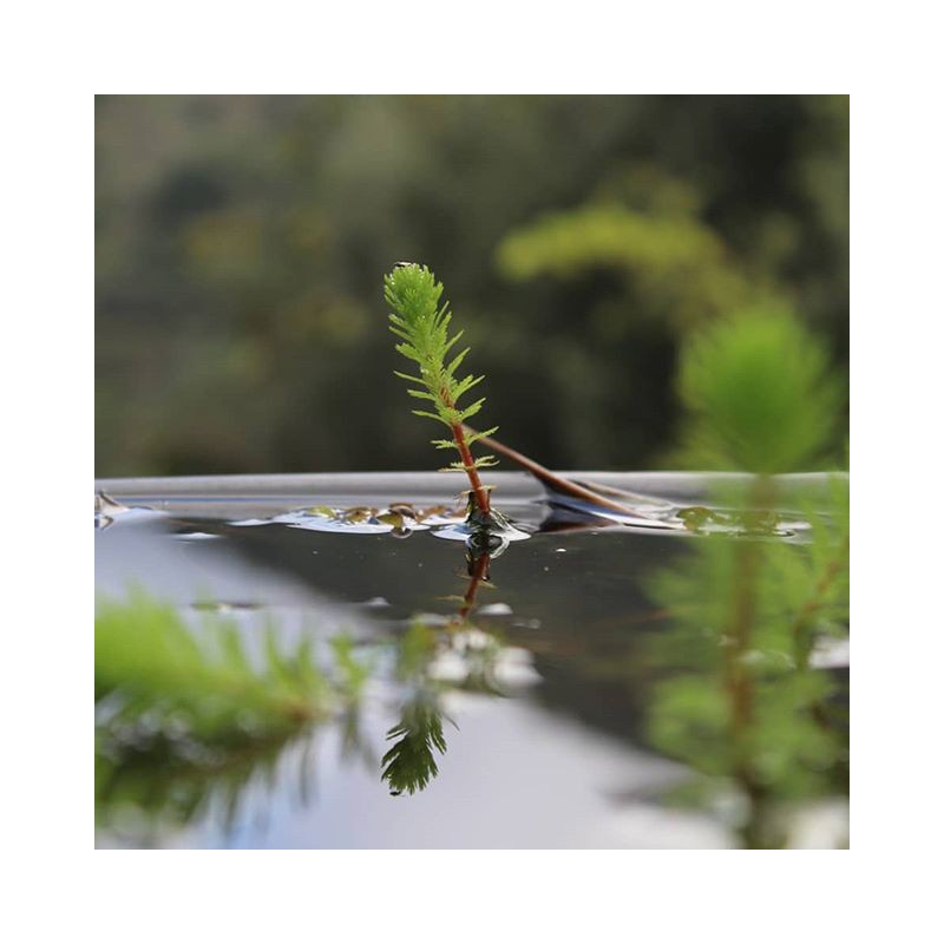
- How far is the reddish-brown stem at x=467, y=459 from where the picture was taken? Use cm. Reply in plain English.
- Measured from the camera, the reddish-brown stem at x=467, y=459 is 50.4 cm away.
